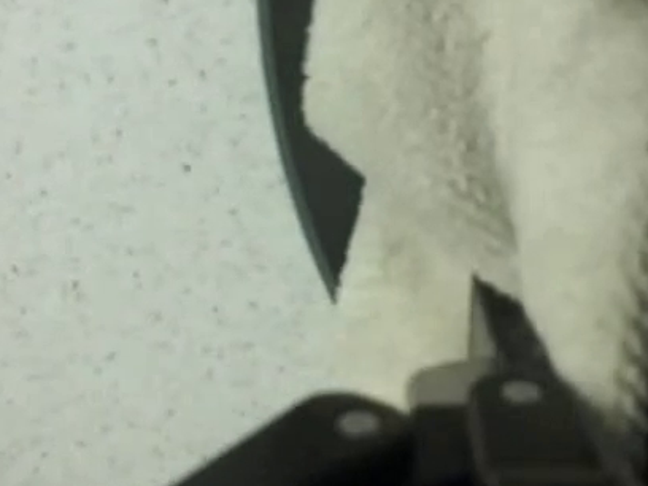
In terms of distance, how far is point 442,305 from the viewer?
16.8 centimetres

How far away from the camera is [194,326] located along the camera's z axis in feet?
0.912

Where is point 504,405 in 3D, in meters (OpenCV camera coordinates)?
(0.019, 0.017, 0.125)

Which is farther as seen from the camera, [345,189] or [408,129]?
[345,189]

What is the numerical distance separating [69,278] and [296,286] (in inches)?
2.61

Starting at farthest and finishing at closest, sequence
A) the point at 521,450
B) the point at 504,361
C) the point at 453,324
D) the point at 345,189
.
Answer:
the point at 345,189 → the point at 453,324 → the point at 504,361 → the point at 521,450

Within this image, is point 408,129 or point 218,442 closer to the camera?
point 408,129

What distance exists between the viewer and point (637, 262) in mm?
131

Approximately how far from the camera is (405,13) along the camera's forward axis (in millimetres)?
157

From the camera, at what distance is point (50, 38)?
259 mm

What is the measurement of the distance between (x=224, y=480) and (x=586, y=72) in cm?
6.4

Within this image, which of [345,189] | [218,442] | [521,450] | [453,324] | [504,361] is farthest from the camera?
[218,442]

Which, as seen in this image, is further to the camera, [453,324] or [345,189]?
[345,189]

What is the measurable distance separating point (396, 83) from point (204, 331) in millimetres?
132

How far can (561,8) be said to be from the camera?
0.467 ft

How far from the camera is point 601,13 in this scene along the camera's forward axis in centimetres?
13.9

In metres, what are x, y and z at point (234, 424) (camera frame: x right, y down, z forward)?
(-0.022, 0.044, 0.287)

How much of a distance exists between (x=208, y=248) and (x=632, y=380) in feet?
0.484

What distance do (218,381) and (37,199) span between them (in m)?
0.063

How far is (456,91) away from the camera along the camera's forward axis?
0.507ft

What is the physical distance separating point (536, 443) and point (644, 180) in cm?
3.4

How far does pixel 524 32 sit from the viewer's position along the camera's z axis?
146mm

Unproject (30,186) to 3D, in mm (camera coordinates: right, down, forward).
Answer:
(-71, -14, 283)
